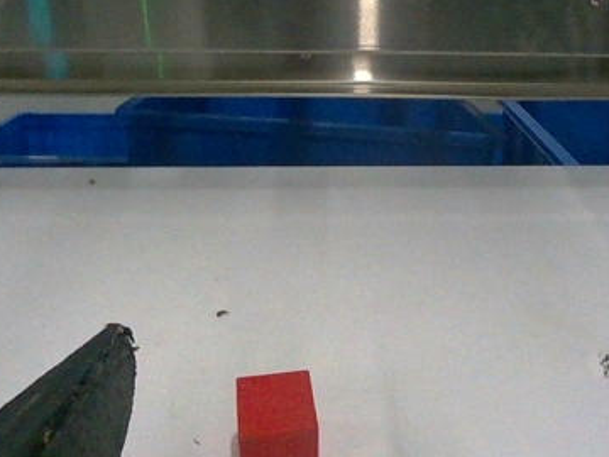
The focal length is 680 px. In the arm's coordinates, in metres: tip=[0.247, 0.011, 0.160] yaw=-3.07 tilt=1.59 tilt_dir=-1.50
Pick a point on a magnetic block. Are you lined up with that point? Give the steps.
Magnetic block: pixel (278, 425)
Where the gripper would land if lowered straight down: below the image
Gap right in the image ≈ -0.039 m
Gap up in the image ≈ 0.131 m
Image right, in the arm's axes = (cos(yaw), sin(yaw)) = (cos(-3.07), sin(-3.07)) = (-0.997, -0.072)
Image up, in the arm's axes = (-sin(yaw), cos(yaw)) = (0.072, -0.997)
Move = gap right * image right + gap up * image up = -0.039 * (-0.997, -0.072) + 0.131 * (0.072, -0.997) = (0.048, -0.128) m
Goal = tip + move = (0.247, 0.011) + (0.048, -0.128) = (0.295, -0.117) m
Distance to move = sqrt(0.048^2 + (-0.128)^2) = 0.137 m
Lined up (within 0.02 m)? 0.137 >= 0.02, so no
